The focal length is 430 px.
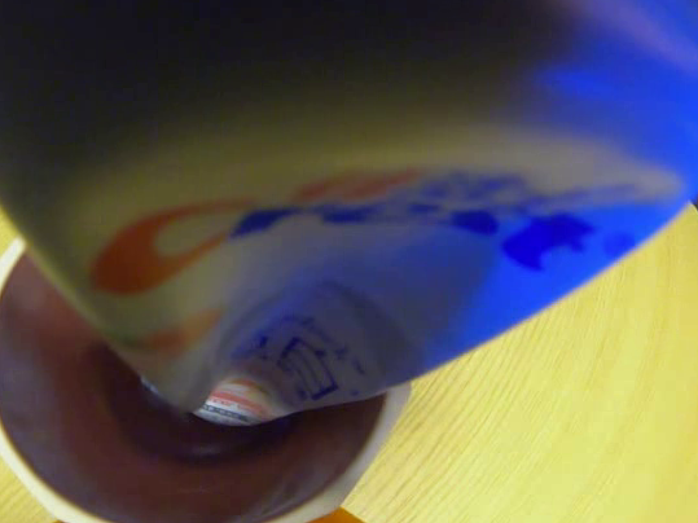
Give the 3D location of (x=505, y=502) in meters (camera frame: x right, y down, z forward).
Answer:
(0.096, 0.132, 0.173)

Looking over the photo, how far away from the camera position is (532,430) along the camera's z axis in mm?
192

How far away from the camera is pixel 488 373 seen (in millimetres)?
197

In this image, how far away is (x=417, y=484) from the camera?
166 mm

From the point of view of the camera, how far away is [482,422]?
0.611 ft

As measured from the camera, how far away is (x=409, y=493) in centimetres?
16.4

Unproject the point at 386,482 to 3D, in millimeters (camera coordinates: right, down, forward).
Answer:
(25, 108, 163)

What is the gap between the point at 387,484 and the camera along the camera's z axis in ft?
0.535

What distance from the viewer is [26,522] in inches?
4.28

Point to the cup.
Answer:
[57,420]

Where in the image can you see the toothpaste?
(277, 135)

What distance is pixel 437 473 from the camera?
0.171 metres
